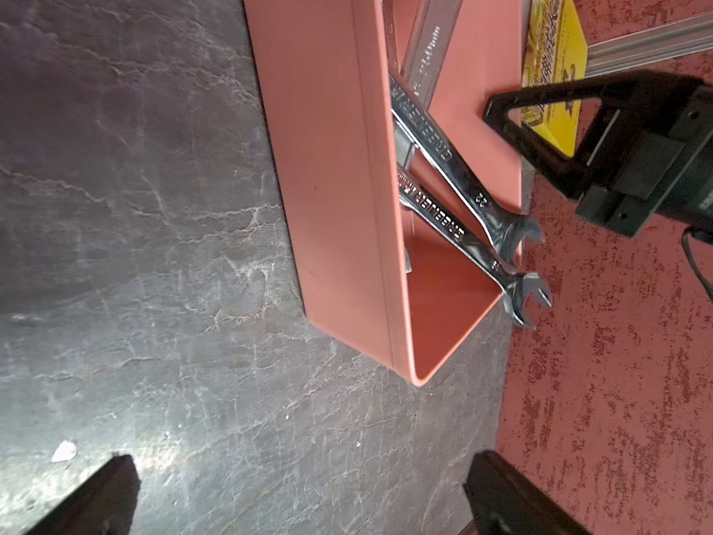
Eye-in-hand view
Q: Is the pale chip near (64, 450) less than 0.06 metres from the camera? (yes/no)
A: no
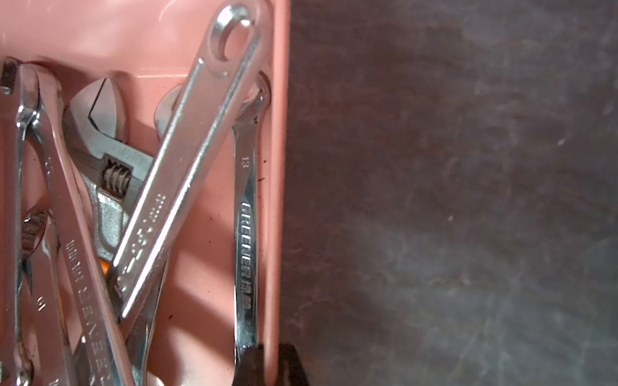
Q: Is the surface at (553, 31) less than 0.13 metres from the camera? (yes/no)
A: no
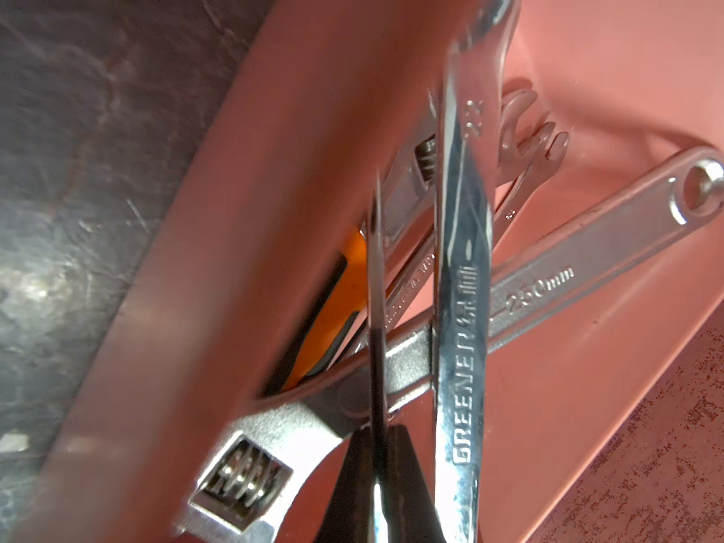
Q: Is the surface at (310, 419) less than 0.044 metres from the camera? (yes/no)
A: no
